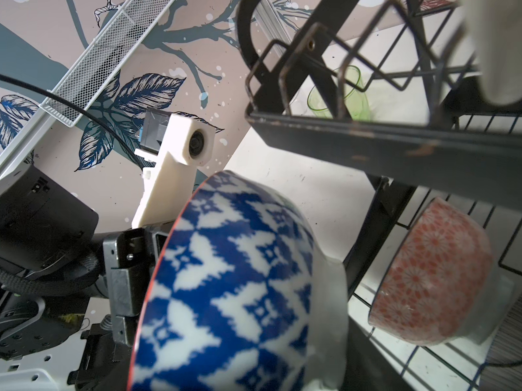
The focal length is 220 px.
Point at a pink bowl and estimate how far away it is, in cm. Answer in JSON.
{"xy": [433, 280], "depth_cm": 13.7}
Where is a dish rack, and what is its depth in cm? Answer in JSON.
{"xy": [496, 163], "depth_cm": 3.8}
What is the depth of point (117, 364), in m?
0.065
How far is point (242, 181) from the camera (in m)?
0.093
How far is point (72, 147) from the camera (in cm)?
49.2
